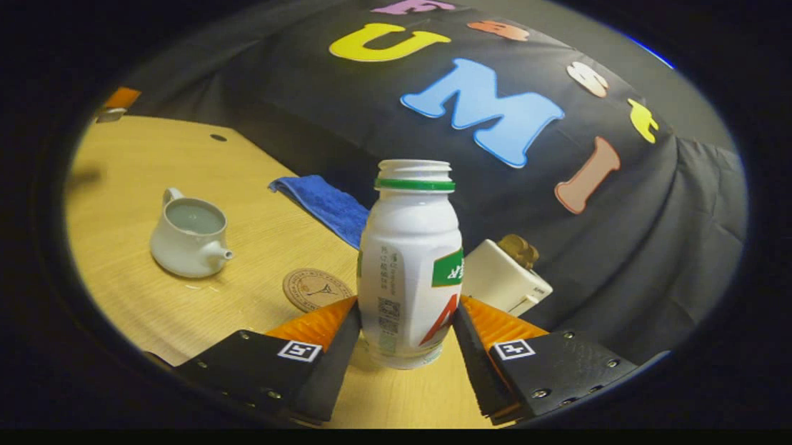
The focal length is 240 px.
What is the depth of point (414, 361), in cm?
12.8
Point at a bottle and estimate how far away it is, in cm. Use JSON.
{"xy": [411, 248], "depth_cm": 10.1}
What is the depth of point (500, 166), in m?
0.483
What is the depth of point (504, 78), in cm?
42.0
